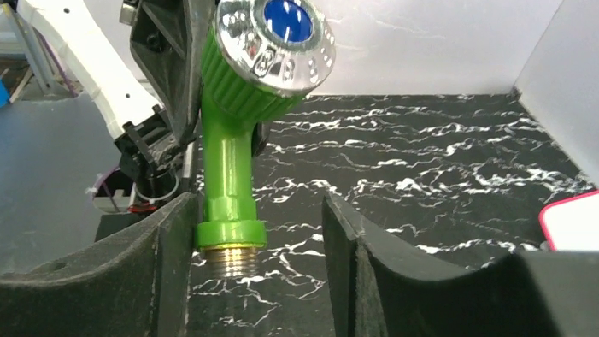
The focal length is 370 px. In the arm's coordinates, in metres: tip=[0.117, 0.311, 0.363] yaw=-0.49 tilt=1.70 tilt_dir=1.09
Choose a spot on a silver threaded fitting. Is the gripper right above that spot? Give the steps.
Silver threaded fitting: pixel (232, 263)
Going straight down, the gripper lands at: (258, 201)
Offset right in the image ≈ -0.008 m
Offset up in the image ≈ -0.026 m
Image right, in the arm's axes = (cos(yaw), sin(yaw)) = (cos(-0.49), sin(-0.49)) = (0.882, -0.471)
Image up, in the arm's axes = (-sin(yaw), cos(yaw)) = (0.471, 0.882)
Move = offset right × image right + offset up × image up = -0.008 × (0.882, -0.471) + (-0.026) × (0.471, 0.882) = (-0.019, -0.019) m
New position = tip + move = (0.117, 0.311) + (-0.019, -0.019) = (0.098, 0.292) m
Distance to move = √((-0.019)² + (-0.019)²) = 0.027 m
Lined up (within 0.02 m)? 0.027 ≥ 0.02, so no
